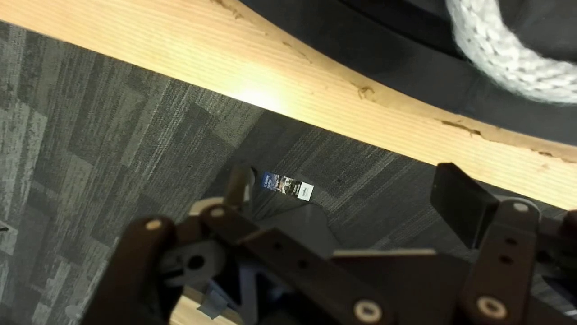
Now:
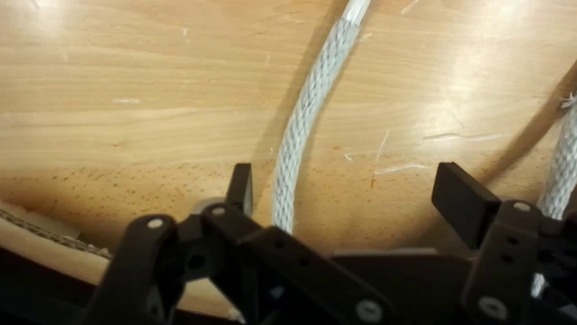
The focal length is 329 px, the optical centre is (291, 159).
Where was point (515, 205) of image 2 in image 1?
on the gripper
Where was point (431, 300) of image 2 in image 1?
on the gripper
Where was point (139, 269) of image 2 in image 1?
on the gripper
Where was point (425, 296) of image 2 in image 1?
on the gripper
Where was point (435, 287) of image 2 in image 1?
on the gripper
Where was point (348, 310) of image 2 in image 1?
on the gripper
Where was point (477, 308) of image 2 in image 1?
on the gripper
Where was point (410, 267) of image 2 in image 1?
on the gripper
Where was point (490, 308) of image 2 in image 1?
on the gripper
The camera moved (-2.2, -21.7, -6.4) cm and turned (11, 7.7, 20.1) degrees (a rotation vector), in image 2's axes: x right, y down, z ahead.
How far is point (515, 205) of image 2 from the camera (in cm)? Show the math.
Same point in image 1: it moves with the camera, so can't triangulate
Depth by eye ≈ 11.6 cm
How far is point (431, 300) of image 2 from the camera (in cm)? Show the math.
Same point in image 1: it moves with the camera, so can't triangulate
Depth by eye ≈ 8.0 cm
